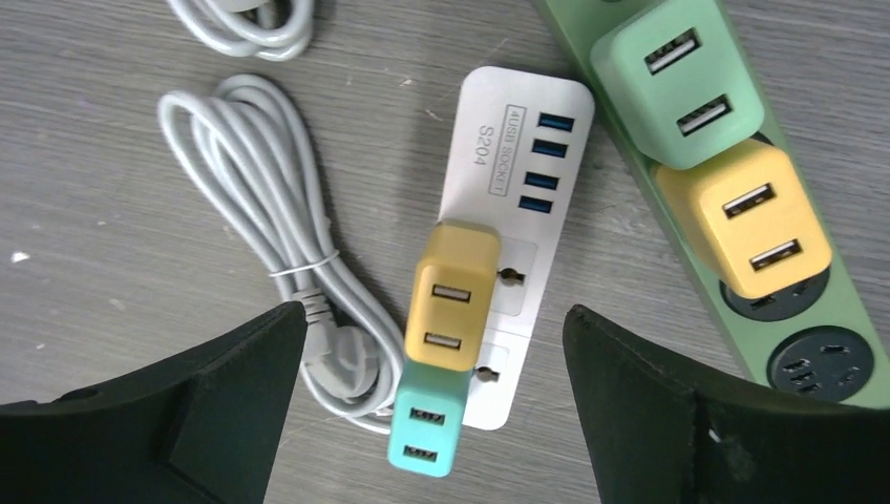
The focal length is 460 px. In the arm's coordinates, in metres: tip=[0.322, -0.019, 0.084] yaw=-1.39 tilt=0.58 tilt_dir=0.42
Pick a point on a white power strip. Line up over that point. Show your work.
White power strip: pixel (524, 121)
Where the gripper would land: (430, 312)
Error right in the picture: about 0.028 m
Error up in the picture: about 0.060 m
Picture right, in the arm's axes = (cos(yaw), sin(yaw)) = (cos(-1.39), sin(-1.39)) = (0.180, -0.984)
Picture up, in the arm's axes = (-sin(yaw), cos(yaw)) = (0.984, 0.180)
Move = error right * picture right + error up * picture up = 0.028 * (0.180, -0.984) + 0.060 * (0.984, 0.180) = (0.064, -0.017) m
Target = tip + move = (0.322, -0.019) + (0.064, -0.017) = (0.386, -0.036) m
Distance to move = sqrt(0.064^2 + (-0.017)^2) = 0.066 m
Already lined up (within 0.02 m)? 0.066 >= 0.02, so no
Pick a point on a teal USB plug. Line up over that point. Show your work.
Teal USB plug: pixel (433, 387)
Where the gripper would land: (430, 312)
Error right in the picture: about 0.001 m
Error up in the picture: about -0.031 m
Picture right, in the arm's axes = (cos(yaw), sin(yaw)) = (cos(-1.39), sin(-1.39)) = (0.180, -0.984)
Picture up, in the arm's axes = (-sin(yaw), cos(yaw)) = (0.984, 0.180)
Move = error right * picture right + error up * picture up = 0.001 * (0.180, -0.984) + (-0.031) * (0.984, 0.180) = (-0.030, -0.007) m
Target = tip + move = (0.322, -0.019) + (-0.030, -0.007) = (0.292, -0.026) m
Distance to move = sqrt((-0.030)^2 + (-0.007)^2) = 0.031 m
Already lined up (within 0.02 m)? 0.031 >= 0.02, so no
